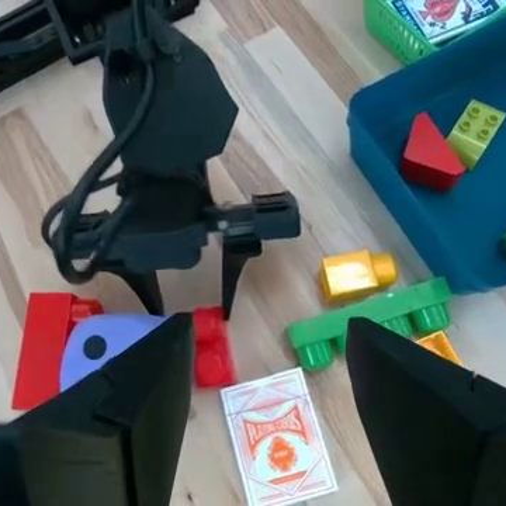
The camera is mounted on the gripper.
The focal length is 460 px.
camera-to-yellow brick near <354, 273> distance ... 359 mm
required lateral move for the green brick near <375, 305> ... Right
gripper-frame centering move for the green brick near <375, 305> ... 103 mm to the right and 104 mm down
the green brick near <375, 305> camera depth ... 351 mm
